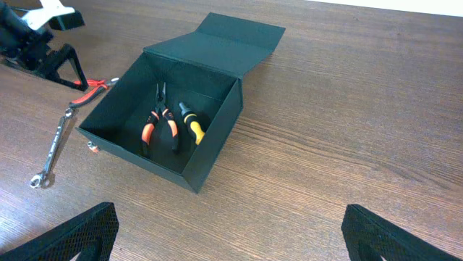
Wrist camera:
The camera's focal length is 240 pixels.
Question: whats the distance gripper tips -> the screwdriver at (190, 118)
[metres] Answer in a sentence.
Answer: The separation between the fingertips and the screwdriver at (190, 118) measures 0.328 m.

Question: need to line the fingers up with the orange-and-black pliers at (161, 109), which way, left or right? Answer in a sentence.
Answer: In this image, the orange-and-black pliers at (161, 109) sits on the gripper's left.

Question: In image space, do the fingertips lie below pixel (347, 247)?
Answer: No.

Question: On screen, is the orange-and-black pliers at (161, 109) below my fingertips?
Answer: No.

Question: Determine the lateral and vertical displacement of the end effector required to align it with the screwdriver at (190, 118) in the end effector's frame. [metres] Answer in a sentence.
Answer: The gripper should go 0.070 m to the left and 0.082 m down.

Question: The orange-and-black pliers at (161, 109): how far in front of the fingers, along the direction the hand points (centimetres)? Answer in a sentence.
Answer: The approach-axis offset between the TCP and the orange-and-black pliers at (161, 109) is 34.8 cm.

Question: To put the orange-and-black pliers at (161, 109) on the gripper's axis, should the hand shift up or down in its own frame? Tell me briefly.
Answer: It's down in the gripper's frame.

